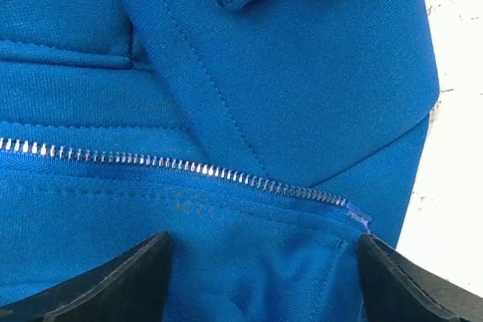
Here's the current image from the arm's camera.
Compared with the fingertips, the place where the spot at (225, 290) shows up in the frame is lower.
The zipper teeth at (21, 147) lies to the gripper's left.
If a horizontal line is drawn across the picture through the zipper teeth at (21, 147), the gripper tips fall below it.
